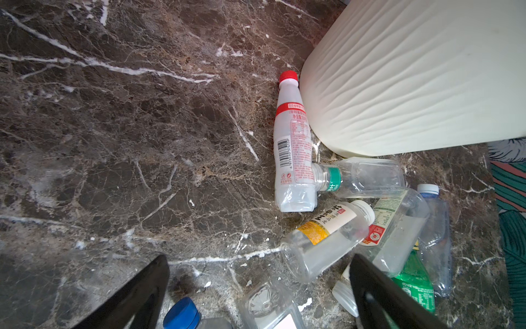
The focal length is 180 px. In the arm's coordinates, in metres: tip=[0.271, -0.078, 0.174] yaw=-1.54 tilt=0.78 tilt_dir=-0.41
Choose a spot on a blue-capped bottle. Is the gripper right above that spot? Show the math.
Blue-capped bottle: at (183, 315)
Spot straight below the gripper: (211, 228)
Gap right in the picture ≈ -0.029 m
Gap up in the picture ≈ -0.069 m
Picture right, in the arm's axes = (cos(yaw), sin(yaw)) = (cos(-1.54), sin(-1.54)) = (0.031, -1.000)
Picture up, in the arm's axes = (-sin(yaw), cos(yaw)) = (1.000, 0.031)
Move = gap right · picture right + gap up · picture up = -0.029 · (0.031, -1.000) + (-0.069) · (1.000, 0.031) = (-0.070, 0.027) m
Target = tip + move = (0.271, -0.078) + (-0.070, 0.027) = (0.201, -0.051) m
Length of the move = √((-0.070)² + 0.027²) = 0.075 m
Lined up (within 0.02 m)? 0.075 ≥ 0.02, so no
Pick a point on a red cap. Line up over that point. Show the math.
Red cap: at (289, 74)
Spot straight below the gripper: (211, 228)
Gap right in the picture ≈ 0.106 m
Gap up in the picture ≈ 0.217 m
Picture right, in the arm's axes = (cos(yaw), sin(yaw)) = (cos(-1.54), sin(-1.54)) = (0.031, -1.000)
Picture up, in the arm's axes = (-sin(yaw), cos(yaw)) = (1.000, 0.031)
Move = gap right · picture right + gap up · picture up = 0.106 · (0.031, -1.000) + 0.217 · (1.000, 0.031) = (0.220, -0.099) m
Target = tip + move = (0.271, -0.078) + (0.220, -0.099) = (0.491, -0.177) m
Length of the move = √(0.220² + (-0.099)²) = 0.241 m
Lined up before the move (within 0.02 m)? 0.241 ≥ 0.02, so no
